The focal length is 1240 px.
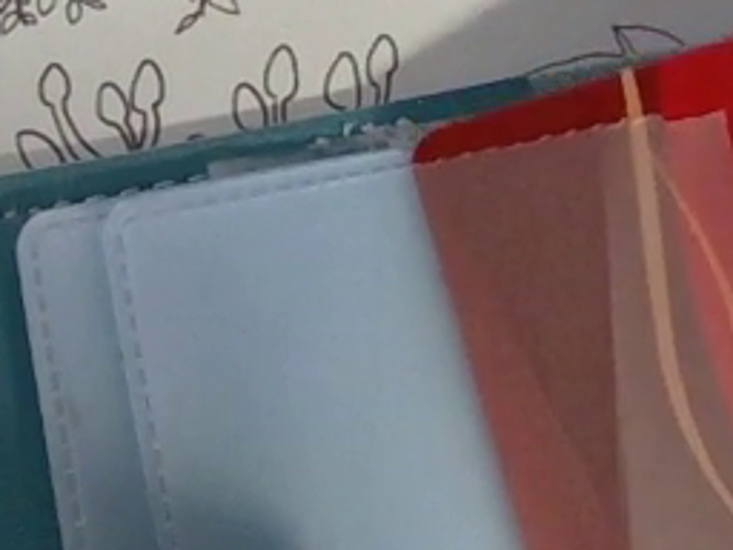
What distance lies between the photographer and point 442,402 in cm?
10.6

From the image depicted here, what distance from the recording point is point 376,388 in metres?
0.105

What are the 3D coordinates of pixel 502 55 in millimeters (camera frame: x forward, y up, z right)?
(116, 20, 12)

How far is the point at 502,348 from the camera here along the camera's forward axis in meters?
0.106

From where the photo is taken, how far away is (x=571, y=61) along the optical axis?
0.385ft

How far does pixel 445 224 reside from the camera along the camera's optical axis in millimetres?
106

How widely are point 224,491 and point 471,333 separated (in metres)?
0.024

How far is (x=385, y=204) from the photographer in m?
0.106

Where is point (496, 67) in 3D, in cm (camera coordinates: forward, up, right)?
(11.5, 1.9, 1.1)

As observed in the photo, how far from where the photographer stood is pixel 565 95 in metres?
0.103

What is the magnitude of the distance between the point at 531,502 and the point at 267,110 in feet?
0.131

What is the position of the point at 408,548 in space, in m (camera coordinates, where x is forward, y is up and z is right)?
(0.105, -0.022, 0.003)

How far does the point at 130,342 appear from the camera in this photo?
0.328 feet

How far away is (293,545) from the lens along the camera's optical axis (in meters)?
0.103

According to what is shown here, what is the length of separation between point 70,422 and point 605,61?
0.193ft
